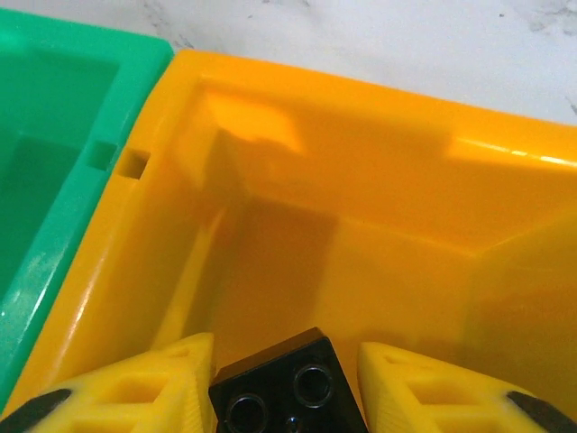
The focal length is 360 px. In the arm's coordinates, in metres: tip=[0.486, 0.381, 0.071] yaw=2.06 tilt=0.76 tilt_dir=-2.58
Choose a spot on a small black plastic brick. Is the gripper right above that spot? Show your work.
Small black plastic brick: at (289, 388)
Going straight down, the gripper lands at: (290, 356)
Error right in the picture ≈ 0.001 m
Error up in the picture ≈ -0.006 m
Picture right, in the arm's axes = (cos(yaw), sin(yaw)) = (cos(2.06), sin(2.06)) = (-0.470, 0.883)
Picture up, in the arm's axes = (-sin(yaw), cos(yaw)) = (-0.883, -0.470)
Move = error right * picture right + error up * picture up = 0.001 * (-0.470, 0.883) + (-0.006) * (-0.883, -0.470) = (0.005, 0.004) m
Target = tip + move = (0.486, 0.381) + (0.005, 0.004) = (0.491, 0.385) m
Distance to move = sqrt(0.005^2 + 0.004^2) = 0.006 m
Lined up (within 0.02 m)? 0.006 < 0.02, so yes
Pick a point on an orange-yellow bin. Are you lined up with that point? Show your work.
Orange-yellow bin: at (281, 200)
Going straight down, the gripper lands at: (290, 356)
Error right in the picture ≈ -0.007 m
Error up in the picture ≈ 0.061 m
Picture right, in the arm's axes = (cos(yaw), sin(yaw)) = (cos(2.06), sin(2.06)) = (-0.470, 0.883)
Picture up, in the arm's axes = (-sin(yaw), cos(yaw)) = (-0.883, -0.470)
Move = error right * picture right + error up * picture up = -0.007 * (-0.470, 0.883) + 0.061 * (-0.883, -0.470) = (-0.051, -0.035) m
Target = tip + move = (0.486, 0.381) + (-0.051, -0.035) = (0.435, 0.346) m
Distance to move = sqrt((-0.051)^2 + (-0.035)^2) = 0.062 m
Lined up (within 0.02 m)? 0.062 >= 0.02, so no
